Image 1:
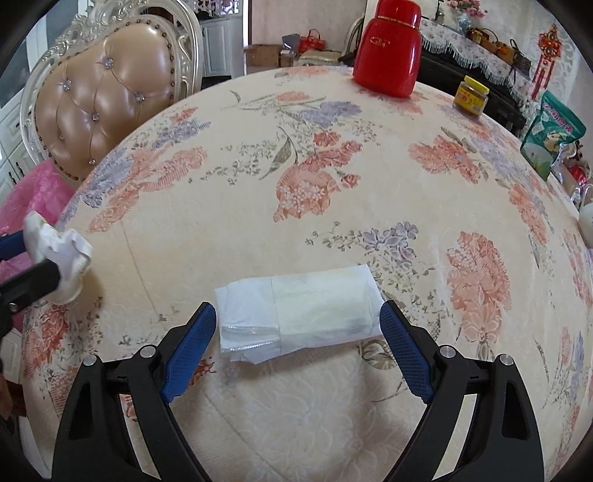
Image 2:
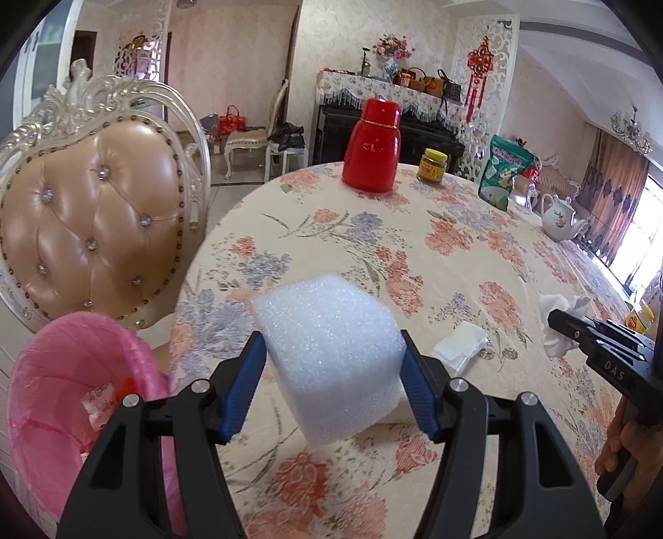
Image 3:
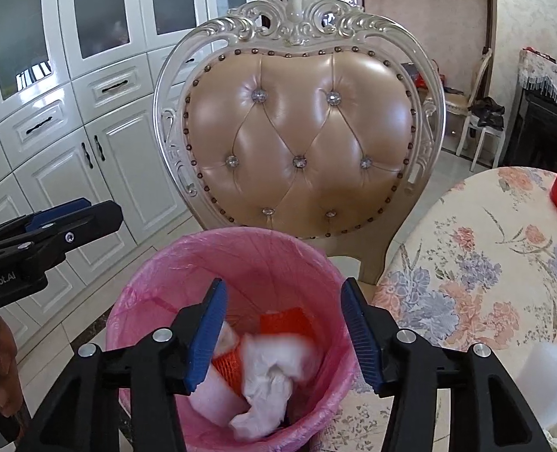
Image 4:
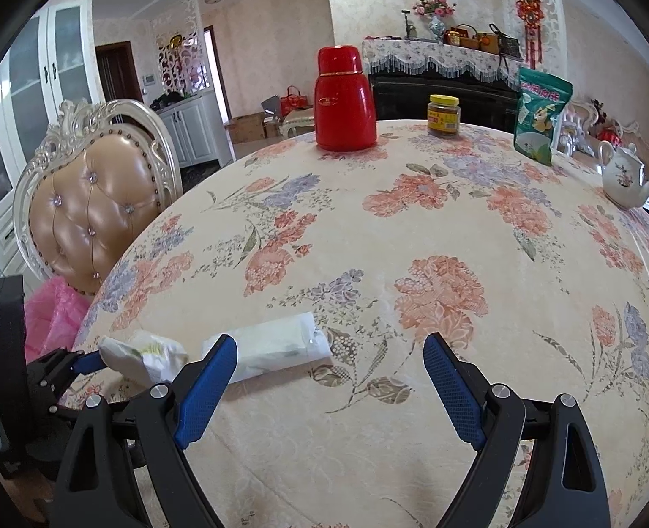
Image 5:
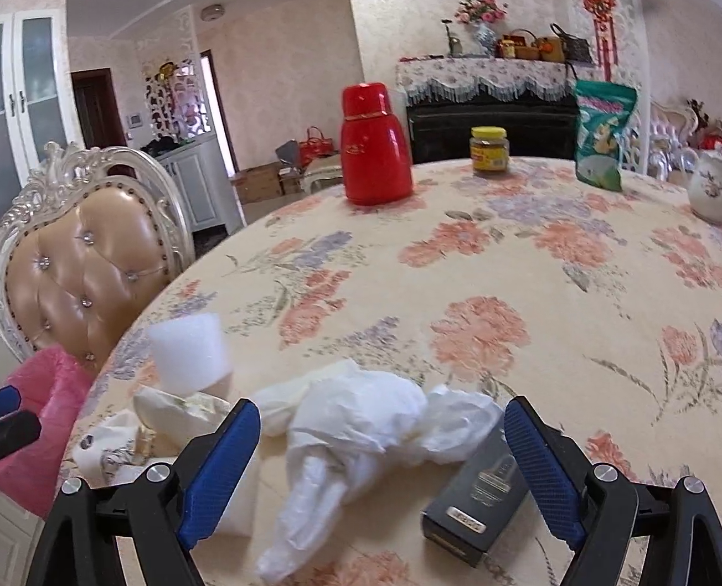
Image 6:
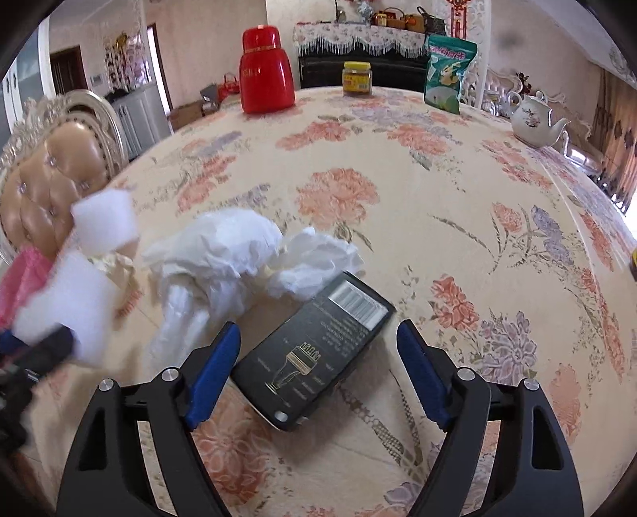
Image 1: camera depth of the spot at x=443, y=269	16 centimetres
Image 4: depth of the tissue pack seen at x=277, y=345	18 centimetres
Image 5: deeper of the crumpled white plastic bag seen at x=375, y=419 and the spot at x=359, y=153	The spot at x=359, y=153
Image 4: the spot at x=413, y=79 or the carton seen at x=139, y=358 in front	The carton seen at x=139, y=358
